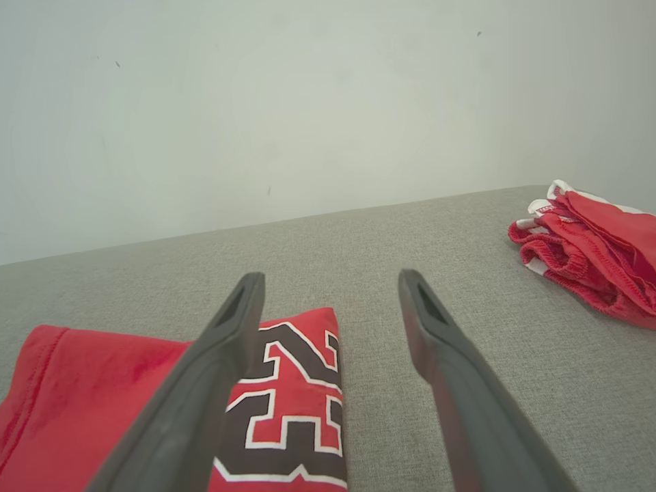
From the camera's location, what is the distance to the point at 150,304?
32.5cm

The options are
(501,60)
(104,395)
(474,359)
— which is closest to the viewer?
(474,359)

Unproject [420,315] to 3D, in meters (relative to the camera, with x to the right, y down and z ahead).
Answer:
(0.025, 0.019, 0.088)

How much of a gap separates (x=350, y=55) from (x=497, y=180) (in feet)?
1.11

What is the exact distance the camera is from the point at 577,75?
1.789 ft

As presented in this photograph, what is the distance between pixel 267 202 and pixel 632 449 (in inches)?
23.37

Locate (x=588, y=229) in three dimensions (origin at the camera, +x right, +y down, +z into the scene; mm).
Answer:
(211, -14, 262)

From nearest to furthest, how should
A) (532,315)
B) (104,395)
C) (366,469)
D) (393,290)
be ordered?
1. (366,469)
2. (104,395)
3. (532,315)
4. (393,290)

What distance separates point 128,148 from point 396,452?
646 mm

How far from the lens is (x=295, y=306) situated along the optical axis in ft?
0.95

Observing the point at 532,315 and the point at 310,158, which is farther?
the point at 310,158

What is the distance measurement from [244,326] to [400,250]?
27.8 cm

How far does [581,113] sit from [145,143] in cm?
75.6

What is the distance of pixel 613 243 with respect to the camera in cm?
24.2

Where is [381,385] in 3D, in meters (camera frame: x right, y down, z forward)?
(0.035, 0.090, 0.210)

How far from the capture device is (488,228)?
0.37 metres

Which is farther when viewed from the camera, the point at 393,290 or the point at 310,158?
the point at 310,158

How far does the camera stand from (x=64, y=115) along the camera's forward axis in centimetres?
58.6

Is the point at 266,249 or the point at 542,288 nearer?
the point at 542,288

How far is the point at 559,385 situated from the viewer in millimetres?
190

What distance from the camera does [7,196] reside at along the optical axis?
2.114 ft

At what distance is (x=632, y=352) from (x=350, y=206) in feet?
1.62

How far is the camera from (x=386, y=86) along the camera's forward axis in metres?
0.56
